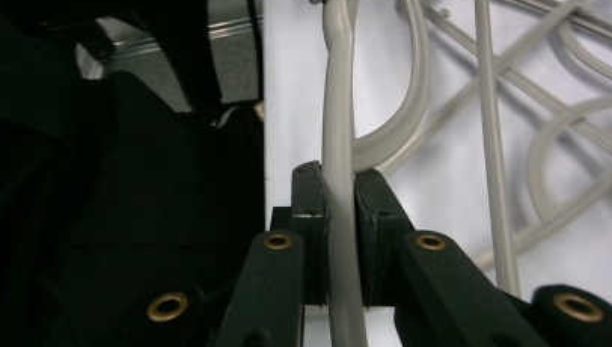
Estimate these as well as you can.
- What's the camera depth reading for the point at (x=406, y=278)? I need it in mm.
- 68mm
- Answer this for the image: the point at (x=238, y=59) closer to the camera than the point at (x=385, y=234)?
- No
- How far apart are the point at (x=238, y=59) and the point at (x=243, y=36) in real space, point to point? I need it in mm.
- 124mm
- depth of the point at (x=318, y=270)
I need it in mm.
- 79mm
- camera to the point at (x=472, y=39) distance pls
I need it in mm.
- 273mm
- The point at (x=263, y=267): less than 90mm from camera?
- Yes
